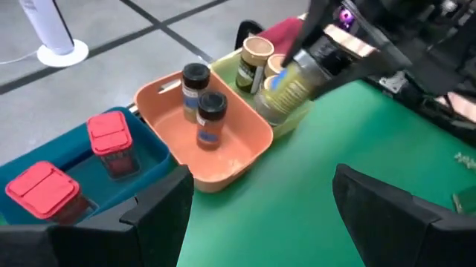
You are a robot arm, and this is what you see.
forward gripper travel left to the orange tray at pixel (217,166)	273 millimetres
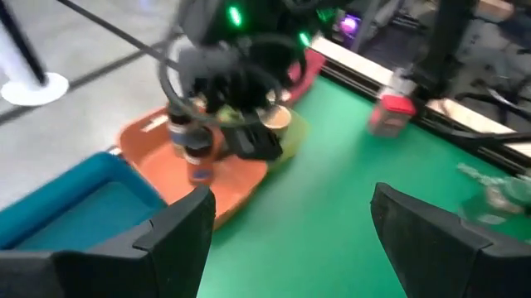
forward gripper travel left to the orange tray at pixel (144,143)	324 millimetres
